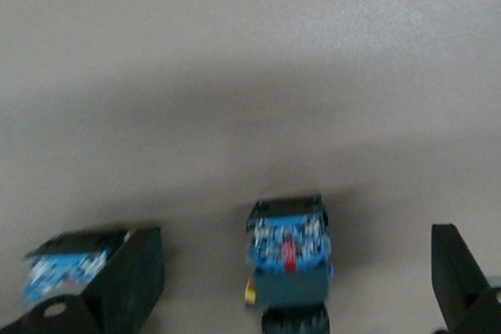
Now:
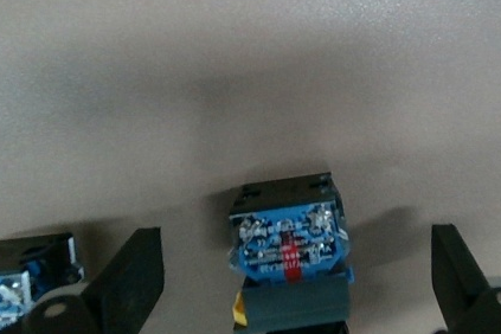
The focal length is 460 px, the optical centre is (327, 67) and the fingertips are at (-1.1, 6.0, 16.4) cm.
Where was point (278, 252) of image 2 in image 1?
[280, 249]
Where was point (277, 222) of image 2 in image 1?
[281, 227]
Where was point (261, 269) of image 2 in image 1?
[267, 262]
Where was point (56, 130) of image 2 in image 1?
[113, 147]
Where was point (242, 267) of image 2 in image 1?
[254, 259]
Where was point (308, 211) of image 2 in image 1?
[303, 220]
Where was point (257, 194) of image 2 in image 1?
[267, 208]
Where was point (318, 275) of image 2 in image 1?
[307, 268]
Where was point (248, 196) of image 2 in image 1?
[259, 209]
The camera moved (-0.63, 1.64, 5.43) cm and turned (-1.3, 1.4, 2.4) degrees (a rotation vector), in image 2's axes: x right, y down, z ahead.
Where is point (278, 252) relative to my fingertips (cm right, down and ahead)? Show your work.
Same point in image 1: (280, 249)
Lens distortion: small, but the point shifts too little to triangulate reliably
Depth by eye ≈ 14.5 cm
Right of the camera = (x − centre x) × depth / focal length = (278 − 327) × 14.5 / 460 = -1.5 cm
Down from the camera = (y − centre y) × depth / focal length = (252 − 67) × 14.5 / 460 = 5.8 cm
From the fingertips = (right, down, depth) − fingertips = (-1.5, 5.8, 14.5) − (-1.1, 6.0, 16.4) = (-0.4, -0.2, -1.9) cm
Would closing now pinch that exact spot? yes
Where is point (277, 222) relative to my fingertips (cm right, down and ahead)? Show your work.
Same point in image 1: (281, 227)
Lens distortion: small
Without the rotation = (281, 227) rotated by (1.3, -1.4, -2.4) degrees = (277, 218)
Shift in y = 218 − 222 = -4 px, too small to triangulate
Depth by eye ≈ 14.5 cm
Right of the camera = (x − centre x) × depth / focal length = (277 − 327) × 14.5 / 460 = -1.6 cm
Down from the camera = (y − centre y) × depth / focal length = (222 − 67) × 14.5 / 460 = 4.9 cm
From the fingertips = (right, down, depth) − fingertips = (-1.6, 4.9, 14.5) − (-1.1, 6.0, 16.4) = (-0.5, -1.1, -1.9) cm
Would closing now pinch that exact spot? maybe
